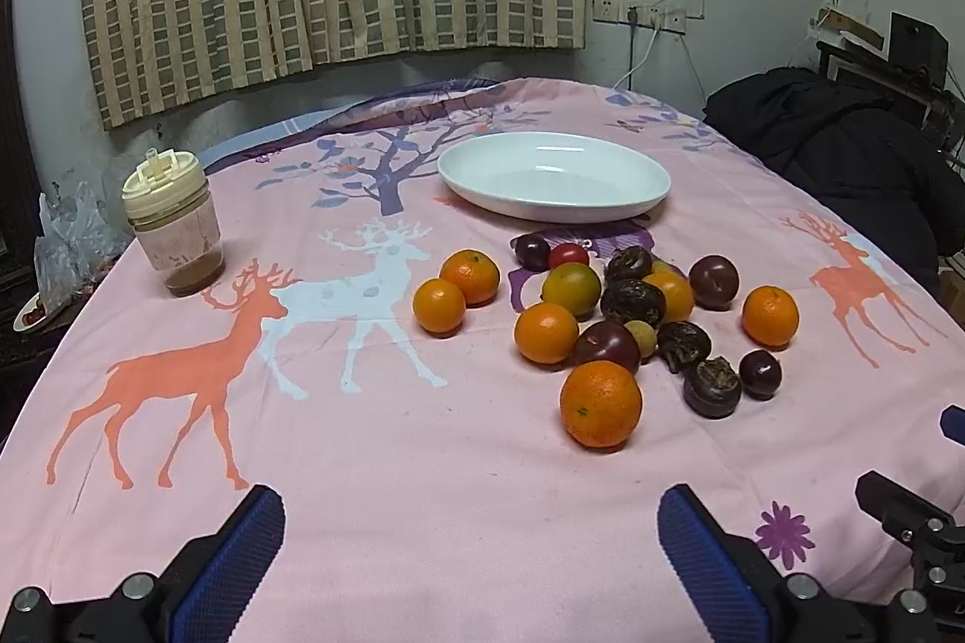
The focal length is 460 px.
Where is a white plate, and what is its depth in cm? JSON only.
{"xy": [540, 176], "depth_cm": 49.1}
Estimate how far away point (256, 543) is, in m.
0.092
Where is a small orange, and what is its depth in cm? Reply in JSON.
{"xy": [602, 395], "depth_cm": 21.0}
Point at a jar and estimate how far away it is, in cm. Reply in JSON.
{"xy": [168, 194], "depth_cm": 29.6}
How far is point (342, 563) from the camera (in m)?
0.179
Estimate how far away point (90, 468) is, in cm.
21.5
